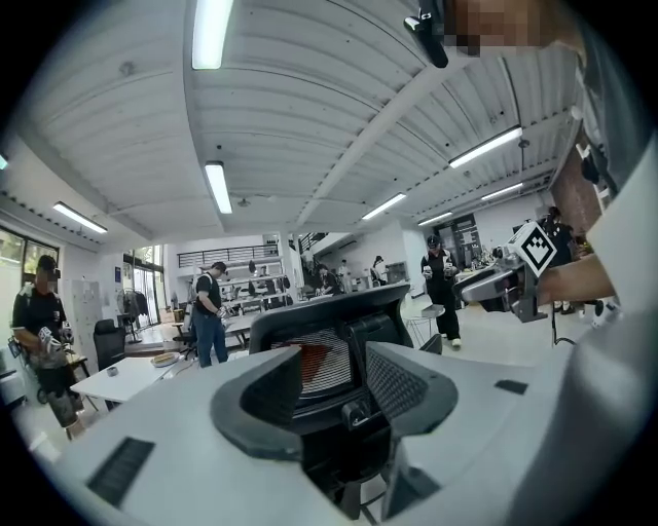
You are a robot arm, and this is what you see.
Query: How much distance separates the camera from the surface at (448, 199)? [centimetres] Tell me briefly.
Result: The camera sees the surface at (448, 199) at a depth of 378.9cm.
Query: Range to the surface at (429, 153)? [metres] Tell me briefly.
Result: The depth of the surface at (429, 153) is 1.971m.
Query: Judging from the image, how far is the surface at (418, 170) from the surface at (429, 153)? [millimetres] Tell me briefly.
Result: The segment joining the surface at (418, 170) and the surface at (429, 153) has a length of 465mm.
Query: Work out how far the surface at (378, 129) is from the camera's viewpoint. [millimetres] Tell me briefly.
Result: Relative to the camera, the surface at (378, 129) sits at a depth of 1388mm.
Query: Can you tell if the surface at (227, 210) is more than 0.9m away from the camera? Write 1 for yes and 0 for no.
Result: 1
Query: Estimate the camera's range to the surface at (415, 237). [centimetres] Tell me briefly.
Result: The camera sees the surface at (415, 237) at a depth of 464.1cm.
